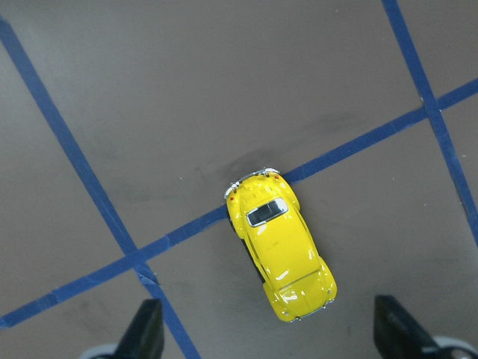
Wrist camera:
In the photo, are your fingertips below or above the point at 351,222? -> below
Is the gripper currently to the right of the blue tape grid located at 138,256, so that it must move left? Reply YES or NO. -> YES
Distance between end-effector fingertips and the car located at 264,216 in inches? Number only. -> 2.7
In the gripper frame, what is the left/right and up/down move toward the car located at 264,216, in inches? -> 0.1 right, then 1.1 up
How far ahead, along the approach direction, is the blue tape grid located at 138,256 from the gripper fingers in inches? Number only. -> 3.4
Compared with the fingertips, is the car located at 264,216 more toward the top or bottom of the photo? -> top
